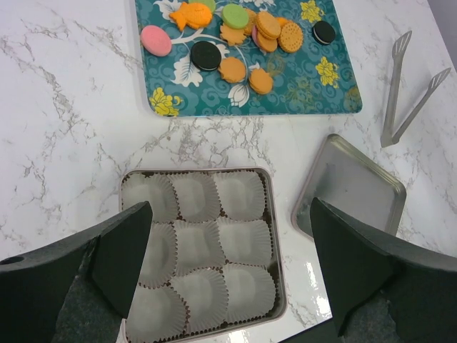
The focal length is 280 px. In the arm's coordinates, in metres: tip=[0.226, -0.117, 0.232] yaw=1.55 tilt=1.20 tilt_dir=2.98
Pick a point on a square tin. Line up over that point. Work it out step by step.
Square tin: pixel (275, 236)
Going straight down, the gripper lands at: (176, 234)
Offset right in the picture ≈ 0.126 m
Offset up in the picture ≈ 0.000 m
Picture right, in the arm's axes = (cos(yaw), sin(yaw)) = (cos(1.55), sin(1.55)) = (0.021, 1.000)
Picture up, in the arm's axes = (-sin(yaw), cos(yaw)) = (-1.000, 0.021)
Move = offset right · picture right + offset up · picture up = 0.126 · (0.021, 1.000) + 0.000 · (-1.000, 0.021) = (0.003, 0.126) m
Goal = tip + move = (0.226, -0.117) + (0.003, 0.126) = (0.229, 0.009) m
Length of the move = √(0.003² + 0.126²) = 0.126 m
Lined up to begin with (within 0.02 m)? 0.126 ≥ 0.02, so no
